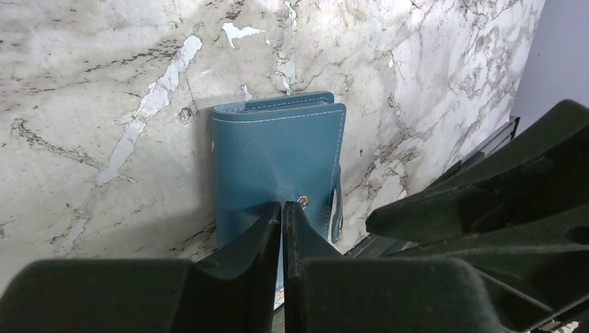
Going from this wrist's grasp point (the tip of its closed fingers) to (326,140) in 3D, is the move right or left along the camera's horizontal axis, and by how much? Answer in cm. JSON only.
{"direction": "right", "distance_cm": 2.2}

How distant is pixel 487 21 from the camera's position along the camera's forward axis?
0.328m

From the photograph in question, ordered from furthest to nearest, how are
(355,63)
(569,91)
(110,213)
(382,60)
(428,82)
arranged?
1. (569,91)
2. (428,82)
3. (382,60)
4. (355,63)
5. (110,213)

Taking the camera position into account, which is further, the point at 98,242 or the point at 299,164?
the point at 299,164

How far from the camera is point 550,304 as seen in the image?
138mm

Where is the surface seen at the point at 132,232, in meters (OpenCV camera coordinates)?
(-0.065, 0.024, 0.117)

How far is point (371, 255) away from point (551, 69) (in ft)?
1.772

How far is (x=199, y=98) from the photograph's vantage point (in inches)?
4.71

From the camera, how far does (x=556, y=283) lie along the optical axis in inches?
5.44

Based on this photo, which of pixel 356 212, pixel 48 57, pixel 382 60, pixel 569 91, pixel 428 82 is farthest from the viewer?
pixel 569 91

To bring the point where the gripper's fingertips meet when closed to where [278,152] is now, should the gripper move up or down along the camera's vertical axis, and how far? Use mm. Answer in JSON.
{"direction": "up", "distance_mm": 27}

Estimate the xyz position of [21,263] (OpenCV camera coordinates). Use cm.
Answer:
(-8.7, 2.9, 9.5)

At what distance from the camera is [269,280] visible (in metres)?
0.097

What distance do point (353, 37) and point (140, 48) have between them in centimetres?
12.0

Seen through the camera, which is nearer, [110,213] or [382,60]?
[110,213]

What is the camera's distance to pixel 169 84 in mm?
110

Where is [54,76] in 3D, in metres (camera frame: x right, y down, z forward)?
(-0.070, -0.027, 0.086)

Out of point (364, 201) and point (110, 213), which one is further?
point (364, 201)

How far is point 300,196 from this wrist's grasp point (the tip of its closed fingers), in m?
0.012

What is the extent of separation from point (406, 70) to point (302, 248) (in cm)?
19.7

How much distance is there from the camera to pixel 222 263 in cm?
7.3

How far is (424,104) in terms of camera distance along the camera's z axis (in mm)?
277

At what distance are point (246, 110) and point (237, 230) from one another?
0.054 m

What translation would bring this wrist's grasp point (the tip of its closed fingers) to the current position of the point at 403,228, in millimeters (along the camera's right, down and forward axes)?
(68, 15, 23)

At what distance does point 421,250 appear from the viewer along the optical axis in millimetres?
141

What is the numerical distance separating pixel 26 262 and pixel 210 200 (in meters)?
0.066

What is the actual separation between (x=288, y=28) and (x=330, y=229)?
0.414ft
